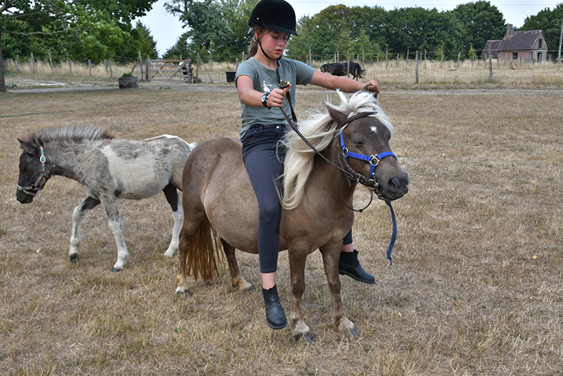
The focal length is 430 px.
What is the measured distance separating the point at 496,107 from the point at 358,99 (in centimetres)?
1603

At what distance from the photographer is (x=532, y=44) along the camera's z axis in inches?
2692

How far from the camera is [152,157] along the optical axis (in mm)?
5336

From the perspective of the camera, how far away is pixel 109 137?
5.55 meters

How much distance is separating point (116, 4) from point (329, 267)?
28.6 metres

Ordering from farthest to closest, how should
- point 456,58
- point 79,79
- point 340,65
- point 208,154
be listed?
1. point 456,58
2. point 79,79
3. point 340,65
4. point 208,154

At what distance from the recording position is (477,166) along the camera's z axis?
28.7ft

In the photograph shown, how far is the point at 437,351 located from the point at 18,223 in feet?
19.9

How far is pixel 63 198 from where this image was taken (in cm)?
748

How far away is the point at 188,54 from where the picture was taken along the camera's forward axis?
5112cm

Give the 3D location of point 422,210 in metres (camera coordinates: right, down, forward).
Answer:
(2.16, 0.35, 6.53)

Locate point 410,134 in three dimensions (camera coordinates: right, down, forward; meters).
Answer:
(3.61, -1.50, 11.97)

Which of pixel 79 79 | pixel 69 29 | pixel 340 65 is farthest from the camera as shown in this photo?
pixel 79 79

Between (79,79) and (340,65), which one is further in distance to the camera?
(79,79)

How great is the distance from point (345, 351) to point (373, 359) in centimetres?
23

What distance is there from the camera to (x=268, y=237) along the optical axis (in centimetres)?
331

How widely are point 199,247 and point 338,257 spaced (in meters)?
1.63

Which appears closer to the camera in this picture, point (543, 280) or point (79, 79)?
point (543, 280)

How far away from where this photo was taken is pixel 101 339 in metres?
3.66

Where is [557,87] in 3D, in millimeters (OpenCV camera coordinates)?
(15507, -5625, 23922)

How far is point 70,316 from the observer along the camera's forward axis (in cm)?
399

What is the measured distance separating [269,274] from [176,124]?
11.5 metres

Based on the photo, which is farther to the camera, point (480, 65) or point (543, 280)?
point (480, 65)
